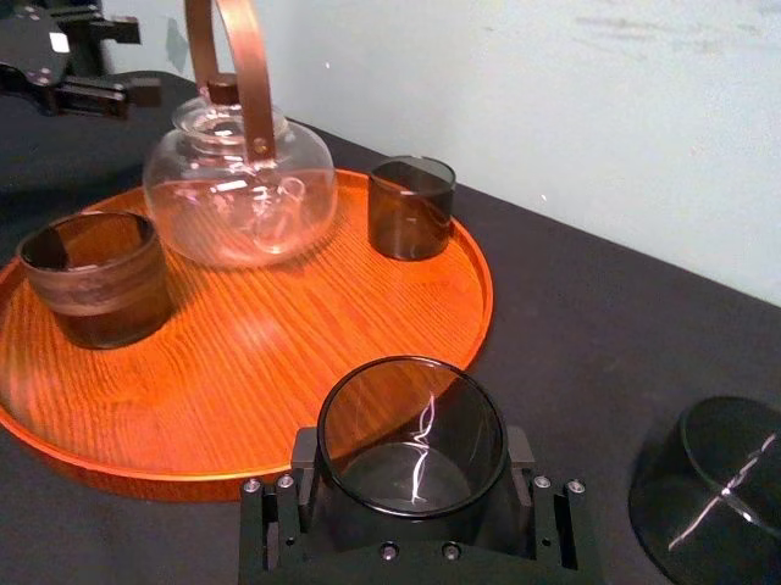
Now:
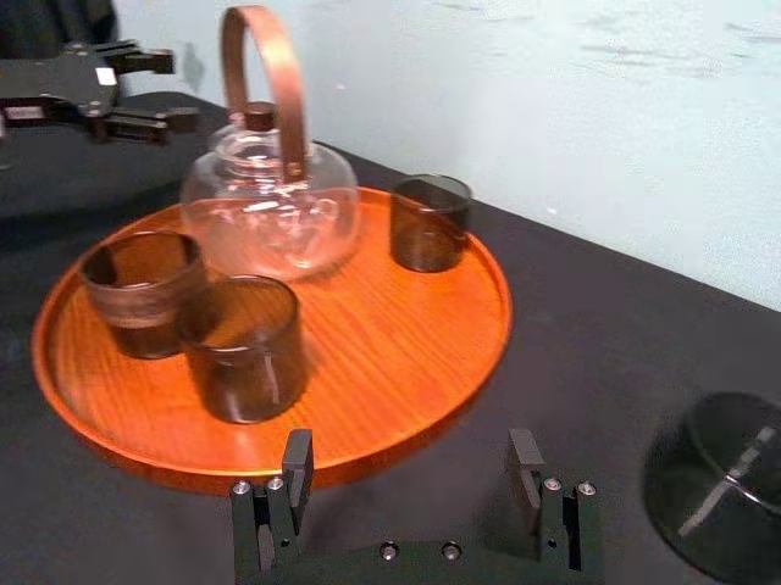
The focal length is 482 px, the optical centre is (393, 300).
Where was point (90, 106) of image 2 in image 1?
[40, 74]
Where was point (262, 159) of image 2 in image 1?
[229, 135]
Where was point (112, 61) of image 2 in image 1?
[69, 27]
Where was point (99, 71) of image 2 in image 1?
[52, 36]
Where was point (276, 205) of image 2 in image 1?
[244, 185]
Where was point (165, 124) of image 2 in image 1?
[123, 96]
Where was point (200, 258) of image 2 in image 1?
[156, 241]
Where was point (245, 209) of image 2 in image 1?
[212, 189]
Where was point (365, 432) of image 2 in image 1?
hidden
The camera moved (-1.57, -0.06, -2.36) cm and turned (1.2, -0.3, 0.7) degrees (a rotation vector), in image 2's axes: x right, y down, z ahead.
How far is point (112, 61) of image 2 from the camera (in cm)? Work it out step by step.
In image 1: (69, 27)
Lens distortion: small
Without the rotation = (69, 27) rotated by (-1.2, 0.3, -0.7) degrees = (73, 45)
Parallax in x = 73 − 112 = -39 px
Pixels from centre = 73 − 393 = -320 px
Depth = (focal length × move right − pixels from centre × move ahead) ÷ parallax = (482 × (-1.57) − (-320) × (-2.36)) ÷ (-39) = (-756.74 − 755.2) ÷ (-39) = -1511.94 ÷ (-39) = 38.8 cm
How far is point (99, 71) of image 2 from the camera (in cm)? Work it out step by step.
In image 1: (52, 36)
Lens distortion: small
Without the rotation = (52, 36) rotated by (-1.2, 0.3, -0.7) degrees = (56, 54)
Parallax in x = 56 − 99 = -43 px
Pixels from centre = 56 − 393 = -337 px
Depth = (focal length × move right − pixels from centre × move ahead) ÷ parallax = (482 × (-1.57) − (-337) × (-2.36)) ÷ (-43) = (-756.74 − 795.32) ÷ (-43) = -1552.06 ÷ (-43) = 36.1 cm
